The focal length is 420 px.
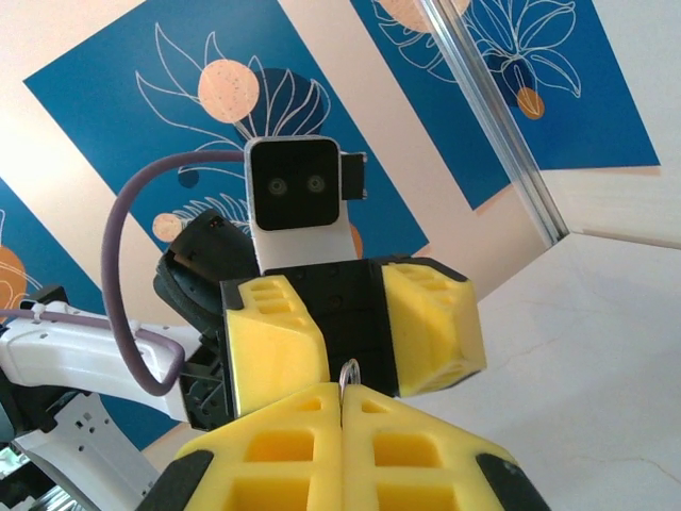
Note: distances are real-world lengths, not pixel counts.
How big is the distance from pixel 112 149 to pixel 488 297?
0.71 m

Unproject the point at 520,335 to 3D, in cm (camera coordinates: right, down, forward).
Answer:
(28.1, 12.3, 64.0)

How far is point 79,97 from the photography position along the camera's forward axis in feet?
2.20

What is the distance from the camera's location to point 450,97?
0.79 meters

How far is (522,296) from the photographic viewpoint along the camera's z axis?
72.3 cm

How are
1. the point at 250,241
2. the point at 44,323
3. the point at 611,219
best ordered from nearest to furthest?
the point at 250,241
the point at 44,323
the point at 611,219

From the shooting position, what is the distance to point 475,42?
73.8 centimetres

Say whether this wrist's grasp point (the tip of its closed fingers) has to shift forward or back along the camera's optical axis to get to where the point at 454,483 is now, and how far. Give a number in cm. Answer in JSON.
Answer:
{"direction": "back", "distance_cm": 3.7}

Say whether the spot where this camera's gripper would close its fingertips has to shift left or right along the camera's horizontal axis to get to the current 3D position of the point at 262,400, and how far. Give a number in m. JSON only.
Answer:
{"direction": "left", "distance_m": 0.021}

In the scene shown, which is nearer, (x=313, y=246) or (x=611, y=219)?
(x=313, y=246)

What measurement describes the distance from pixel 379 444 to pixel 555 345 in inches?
23.53

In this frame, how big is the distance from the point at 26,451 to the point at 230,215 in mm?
452

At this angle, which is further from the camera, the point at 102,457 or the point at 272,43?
the point at 272,43

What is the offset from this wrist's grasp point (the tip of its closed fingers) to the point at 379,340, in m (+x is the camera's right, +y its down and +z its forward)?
(0.018, 0.006, 0.100)

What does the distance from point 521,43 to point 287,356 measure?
71.0 cm

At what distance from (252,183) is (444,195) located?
67.7cm

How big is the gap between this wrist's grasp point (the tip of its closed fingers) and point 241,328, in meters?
0.04

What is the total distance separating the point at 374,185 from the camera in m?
0.79

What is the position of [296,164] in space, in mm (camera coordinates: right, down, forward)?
(-19, -42, 192)

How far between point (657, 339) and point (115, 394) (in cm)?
58.4

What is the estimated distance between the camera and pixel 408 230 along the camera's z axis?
812 millimetres

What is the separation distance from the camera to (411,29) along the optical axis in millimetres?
751

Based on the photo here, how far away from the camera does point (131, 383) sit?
32.3cm

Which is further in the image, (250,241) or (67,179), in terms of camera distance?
(67,179)

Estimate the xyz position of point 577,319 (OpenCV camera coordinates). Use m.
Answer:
(0.344, 0.093, 0.598)

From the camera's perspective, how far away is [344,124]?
2.488 feet

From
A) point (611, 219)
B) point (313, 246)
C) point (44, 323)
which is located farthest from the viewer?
point (611, 219)
